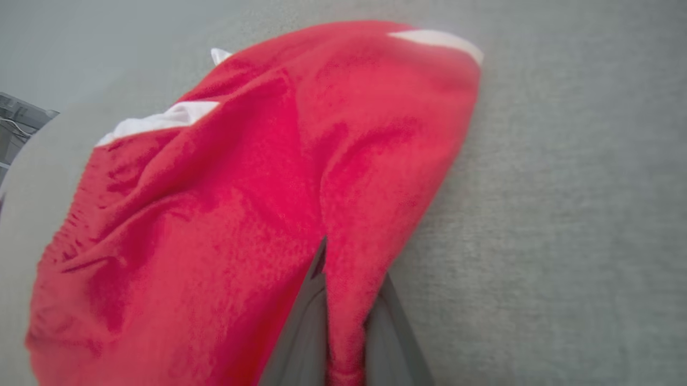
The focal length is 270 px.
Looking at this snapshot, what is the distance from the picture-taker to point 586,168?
0.295 feet

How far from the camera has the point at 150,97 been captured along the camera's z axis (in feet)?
0.698

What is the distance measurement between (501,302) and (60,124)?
0.412 meters

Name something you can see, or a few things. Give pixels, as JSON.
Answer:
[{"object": "shorts", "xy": [214, 214]}]

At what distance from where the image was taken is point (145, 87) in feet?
0.735

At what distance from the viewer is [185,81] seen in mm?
202

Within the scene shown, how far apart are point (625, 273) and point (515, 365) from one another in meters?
0.044

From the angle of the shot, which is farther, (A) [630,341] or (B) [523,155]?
(B) [523,155]

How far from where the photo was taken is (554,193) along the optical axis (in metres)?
0.091

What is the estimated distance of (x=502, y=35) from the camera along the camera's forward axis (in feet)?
0.394

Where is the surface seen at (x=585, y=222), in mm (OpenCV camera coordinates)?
(80, 10, 85)

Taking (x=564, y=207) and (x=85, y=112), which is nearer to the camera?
(x=564, y=207)

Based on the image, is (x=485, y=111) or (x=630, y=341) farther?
(x=485, y=111)

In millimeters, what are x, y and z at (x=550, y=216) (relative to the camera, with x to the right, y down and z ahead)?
(70, 8, 89)

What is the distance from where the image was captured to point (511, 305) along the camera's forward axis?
84 mm

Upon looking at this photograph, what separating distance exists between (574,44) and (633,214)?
74 millimetres

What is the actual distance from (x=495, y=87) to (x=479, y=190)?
0.048 metres

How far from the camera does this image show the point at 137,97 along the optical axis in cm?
22.2
